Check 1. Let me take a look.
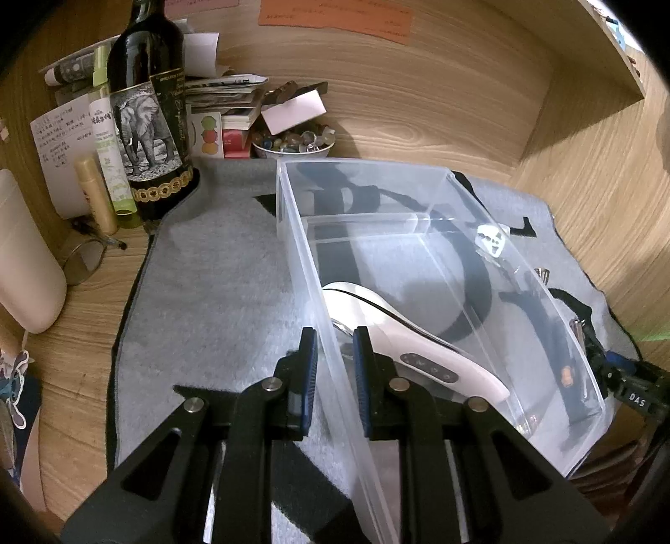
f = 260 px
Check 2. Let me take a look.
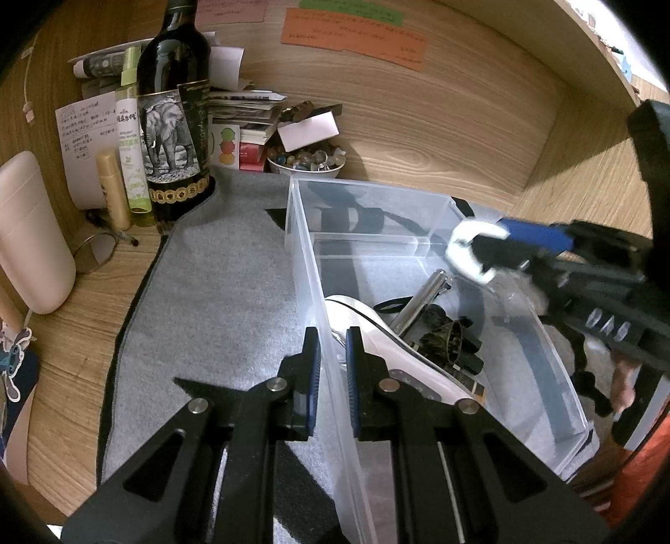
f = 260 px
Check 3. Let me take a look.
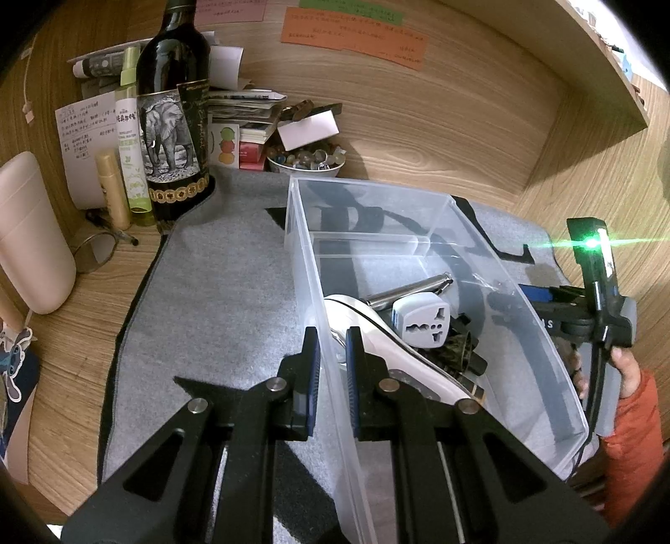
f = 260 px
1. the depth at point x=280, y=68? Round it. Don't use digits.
Twenty-eight centimetres
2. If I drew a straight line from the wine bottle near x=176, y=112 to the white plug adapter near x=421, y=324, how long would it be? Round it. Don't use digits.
Twenty-five centimetres
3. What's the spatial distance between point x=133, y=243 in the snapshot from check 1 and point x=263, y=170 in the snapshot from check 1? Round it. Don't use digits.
Seventeen centimetres
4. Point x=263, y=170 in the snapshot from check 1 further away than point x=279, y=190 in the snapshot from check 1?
Yes
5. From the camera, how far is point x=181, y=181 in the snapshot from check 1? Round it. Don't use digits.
Twenty centimetres
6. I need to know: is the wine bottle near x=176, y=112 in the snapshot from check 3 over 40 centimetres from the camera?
No
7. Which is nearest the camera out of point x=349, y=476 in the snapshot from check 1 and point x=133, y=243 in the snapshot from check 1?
Point x=349, y=476 in the snapshot from check 1
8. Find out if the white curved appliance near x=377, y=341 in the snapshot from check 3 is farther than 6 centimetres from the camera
Yes
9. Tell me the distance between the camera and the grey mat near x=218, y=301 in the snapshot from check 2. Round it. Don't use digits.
Nineteen centimetres
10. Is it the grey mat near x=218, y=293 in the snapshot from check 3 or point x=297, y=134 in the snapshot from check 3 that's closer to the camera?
The grey mat near x=218, y=293 in the snapshot from check 3
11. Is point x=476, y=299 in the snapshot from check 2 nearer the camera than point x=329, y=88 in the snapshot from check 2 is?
Yes
